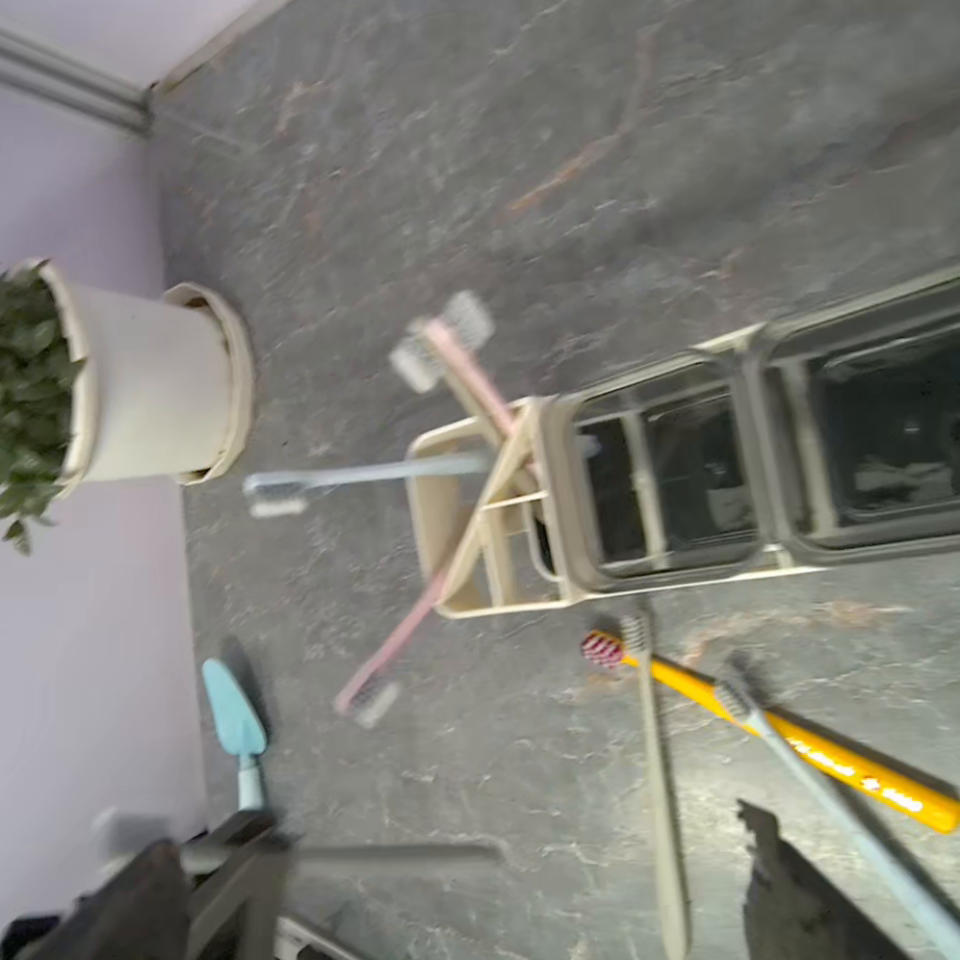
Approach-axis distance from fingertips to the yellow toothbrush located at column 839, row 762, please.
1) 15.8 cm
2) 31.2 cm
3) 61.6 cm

1) 15.8 cm

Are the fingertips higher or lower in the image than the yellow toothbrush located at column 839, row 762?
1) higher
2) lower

2) lower

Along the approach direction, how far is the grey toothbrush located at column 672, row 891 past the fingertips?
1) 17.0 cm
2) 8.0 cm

1) 17.0 cm

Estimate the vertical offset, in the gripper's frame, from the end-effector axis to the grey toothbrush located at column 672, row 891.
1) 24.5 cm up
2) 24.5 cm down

2) 24.5 cm down

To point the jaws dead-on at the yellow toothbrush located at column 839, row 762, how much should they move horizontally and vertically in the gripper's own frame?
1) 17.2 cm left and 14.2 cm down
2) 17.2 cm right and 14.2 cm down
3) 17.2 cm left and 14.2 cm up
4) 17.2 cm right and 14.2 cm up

2) 17.2 cm right and 14.2 cm down

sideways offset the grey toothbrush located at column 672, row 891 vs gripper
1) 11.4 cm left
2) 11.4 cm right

2) 11.4 cm right

